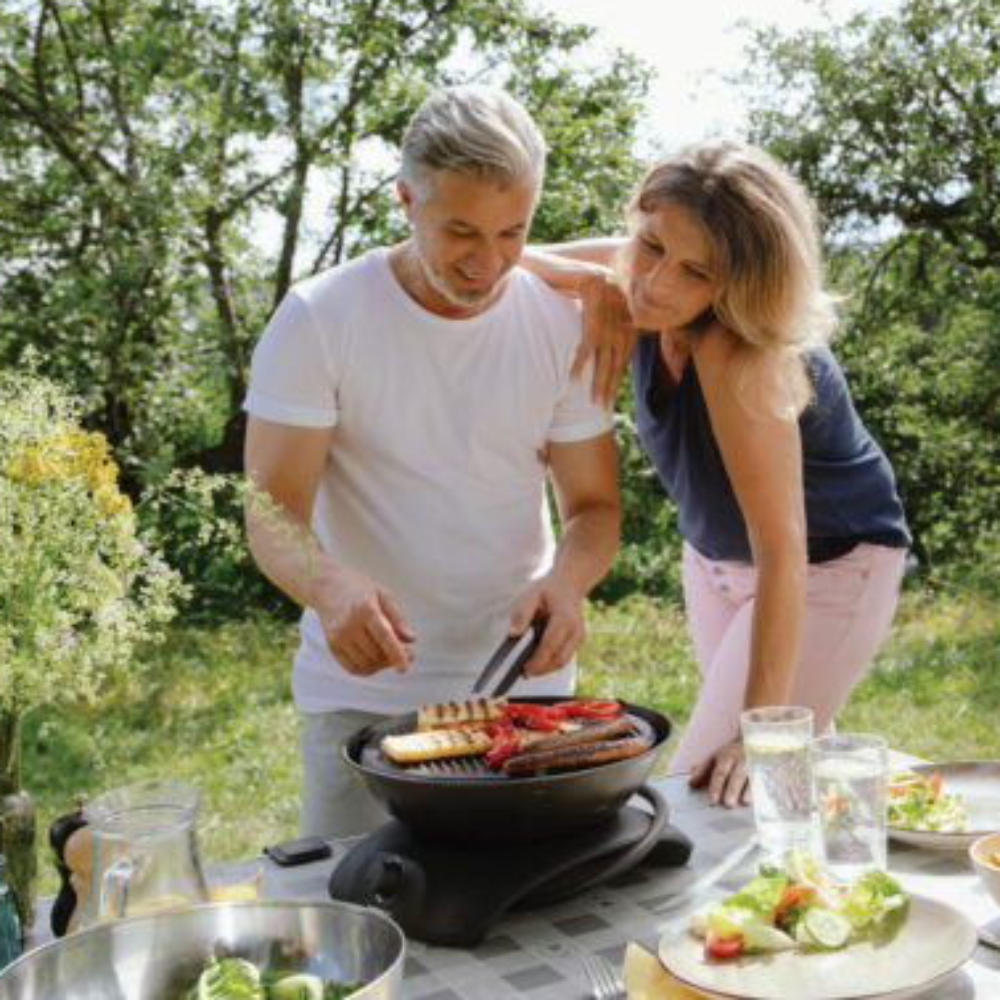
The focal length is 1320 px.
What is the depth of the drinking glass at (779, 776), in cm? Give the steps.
Edge pixels: (776, 707), (783, 865)
Actual size ≈ 18.9 cm
Size in the image = √((783 - 776)² + (865 - 707)²) = 158 px
Distance from the camera = focal length × actual size / size in the image = 1320 × 18.9 / 158 = 157.9 cm
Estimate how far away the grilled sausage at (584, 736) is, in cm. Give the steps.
Edge pixels: (522, 748), (635, 723)
Actual size ≈ 13.2 cm
Size in the image = √((635 - 522)² + (748 - 723)²) = 116 px
Distance from the camera = focal length × actual size / size in the image = 1320 × 13.2 / 116 = 150.2 cm
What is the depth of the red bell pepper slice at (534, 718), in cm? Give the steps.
Edge pixels: (503, 709), (567, 716)
Actual size ≈ 8.0 cm
Size in the image = √((567 - 503)² + (716 - 709)²) = 64 px
Distance from the camera = focal length × actual size / size in the image = 1320 × 8.0 / 64 = 165.0 cm
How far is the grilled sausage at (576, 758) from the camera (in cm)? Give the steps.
Edge pixels: (503, 771), (649, 744)
Actual size ≈ 16.3 cm
Size in the image = √((649 - 503)² + (771 - 744)²) = 148 px
Distance from the camera = focal length × actual size / size in the image = 1320 × 16.3 / 148 = 145.4 cm
